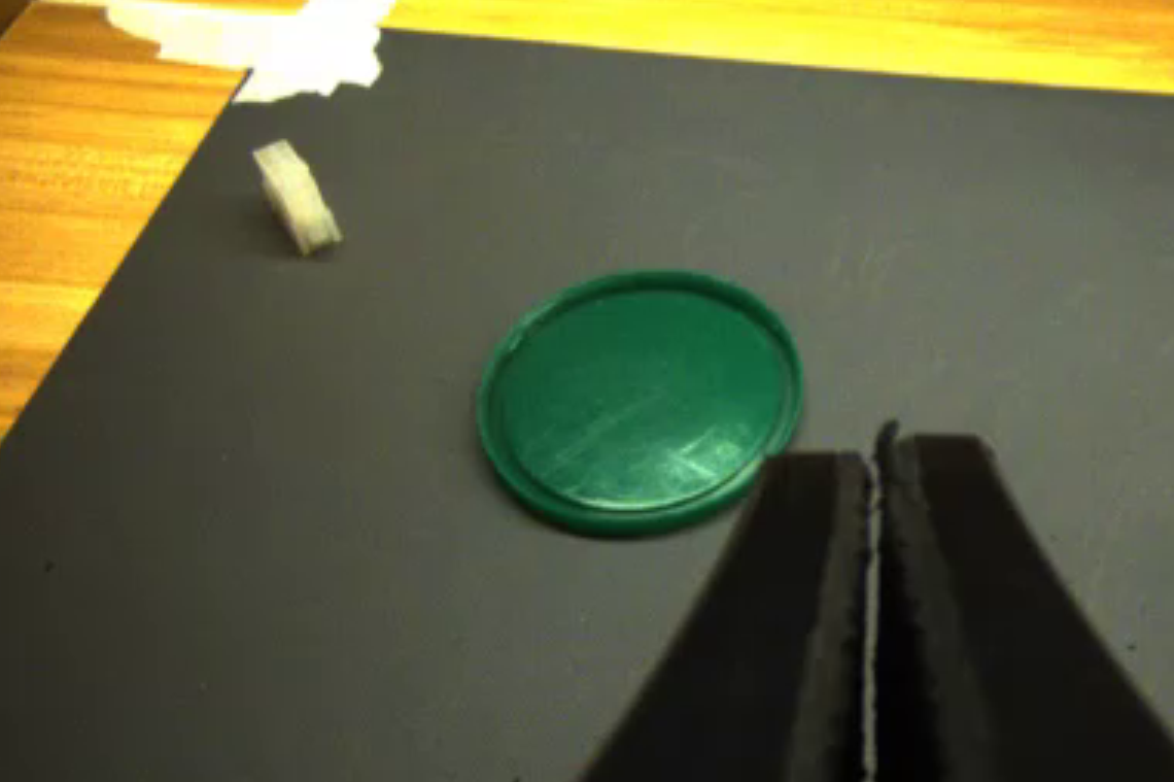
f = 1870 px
### Determine whether the green lid is narrower than 0.05 meters. Return a boolean.
False

### i need the depth for the green lid
Answer in m.
0.428 meters.

